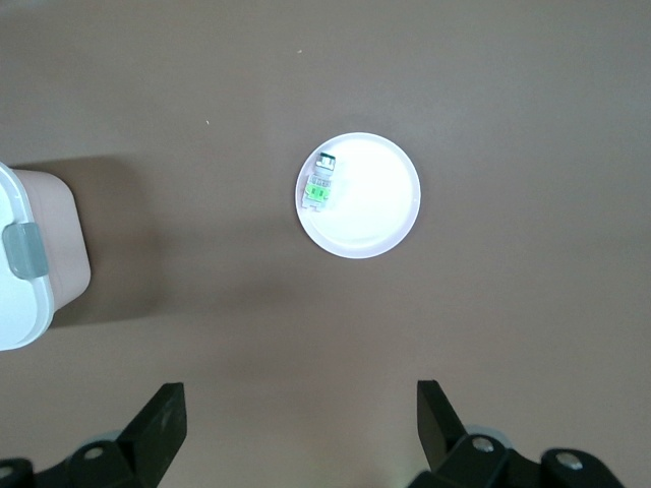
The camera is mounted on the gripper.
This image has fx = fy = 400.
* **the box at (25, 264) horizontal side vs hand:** left
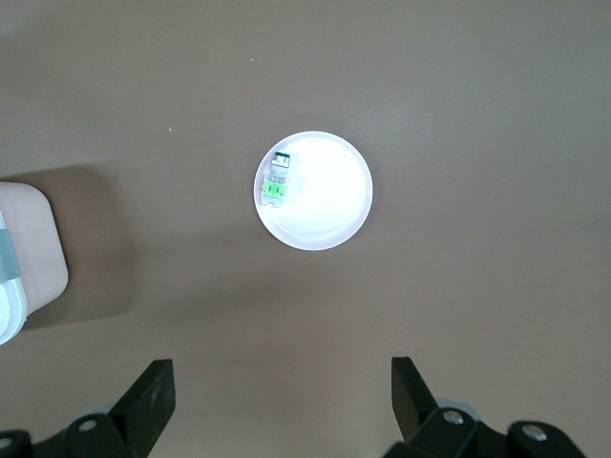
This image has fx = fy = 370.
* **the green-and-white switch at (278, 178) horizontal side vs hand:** left
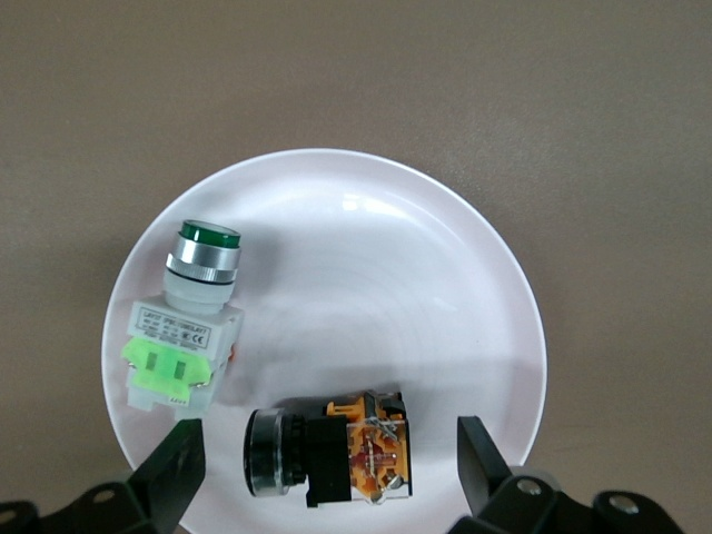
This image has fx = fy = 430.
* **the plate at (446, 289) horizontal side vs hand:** right
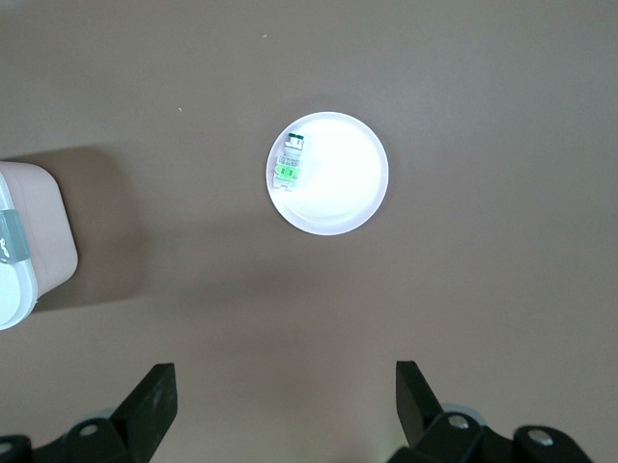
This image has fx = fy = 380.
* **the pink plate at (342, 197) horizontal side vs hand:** right
